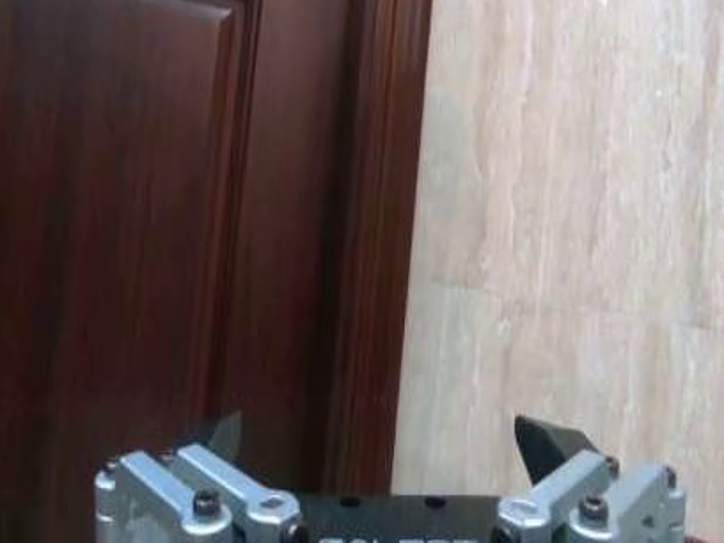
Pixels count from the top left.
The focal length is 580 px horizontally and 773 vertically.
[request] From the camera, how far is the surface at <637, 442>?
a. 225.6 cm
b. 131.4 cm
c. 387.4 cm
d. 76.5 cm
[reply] d. 76.5 cm
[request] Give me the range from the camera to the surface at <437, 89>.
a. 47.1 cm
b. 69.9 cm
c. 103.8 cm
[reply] b. 69.9 cm
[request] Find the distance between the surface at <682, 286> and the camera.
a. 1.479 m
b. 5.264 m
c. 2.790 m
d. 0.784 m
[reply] d. 0.784 m
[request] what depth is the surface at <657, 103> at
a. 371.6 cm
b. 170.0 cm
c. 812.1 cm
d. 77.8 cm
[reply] d. 77.8 cm
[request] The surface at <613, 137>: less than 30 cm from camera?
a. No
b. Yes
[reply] a. No
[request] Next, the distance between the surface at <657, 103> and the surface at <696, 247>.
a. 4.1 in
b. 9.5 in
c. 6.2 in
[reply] c. 6.2 in
